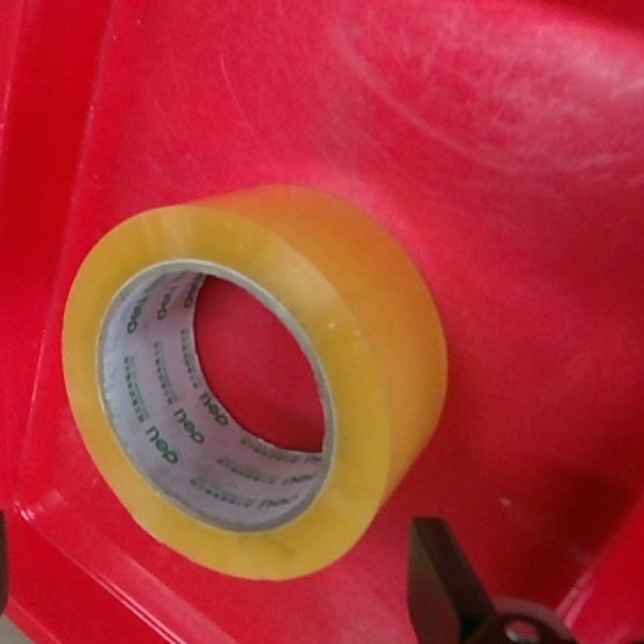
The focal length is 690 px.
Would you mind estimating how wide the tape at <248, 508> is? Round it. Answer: About 12 cm across.
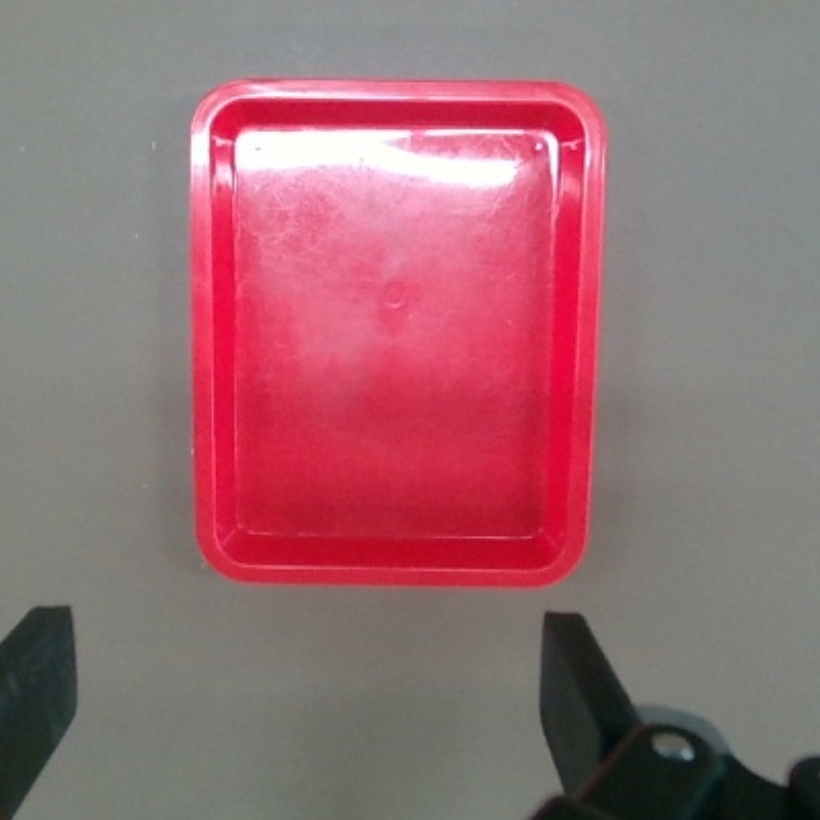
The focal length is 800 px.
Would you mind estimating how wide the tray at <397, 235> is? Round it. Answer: About 26 cm across.
